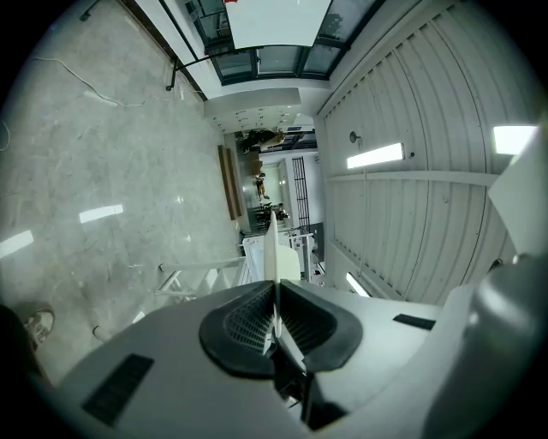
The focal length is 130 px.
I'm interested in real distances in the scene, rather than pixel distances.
1. How far is it from the point at [241, 100] over to the point at [333, 213]?
366.7 cm
2. is the camera less than 40 cm away from the point at [159, 237]
no
3. Which is nearer to us in this shot, the point at [219, 279] or the point at [233, 195]?
the point at [219, 279]
4. Work out how far the point at [241, 100] is from the camera's viewpoint.
190.7 cm
5. Distance of the point at [333, 213] from the lens?
376.9 cm
